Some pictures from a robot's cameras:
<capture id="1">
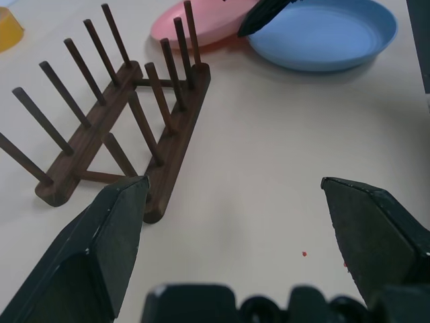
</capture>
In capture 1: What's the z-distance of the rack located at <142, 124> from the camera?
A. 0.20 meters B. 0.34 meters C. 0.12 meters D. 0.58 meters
A

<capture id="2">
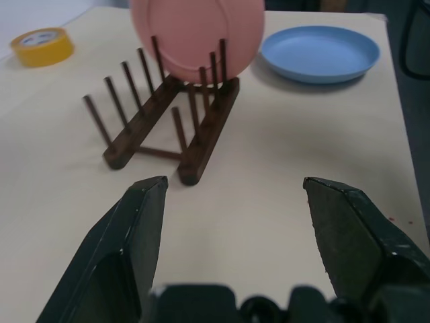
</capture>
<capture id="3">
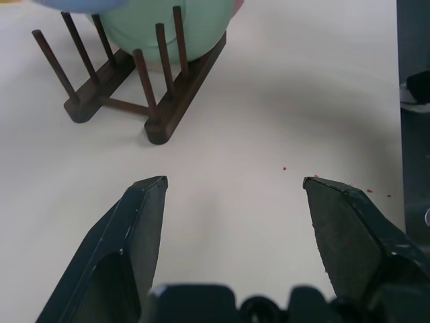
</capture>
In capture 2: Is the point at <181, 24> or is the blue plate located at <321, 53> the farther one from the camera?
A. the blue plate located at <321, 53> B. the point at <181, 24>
A

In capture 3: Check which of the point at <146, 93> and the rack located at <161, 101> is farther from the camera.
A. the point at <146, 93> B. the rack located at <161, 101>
B

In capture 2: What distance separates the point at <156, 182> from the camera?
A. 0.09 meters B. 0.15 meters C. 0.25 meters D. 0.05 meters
A

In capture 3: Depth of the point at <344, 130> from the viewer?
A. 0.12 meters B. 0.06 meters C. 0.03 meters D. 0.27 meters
D

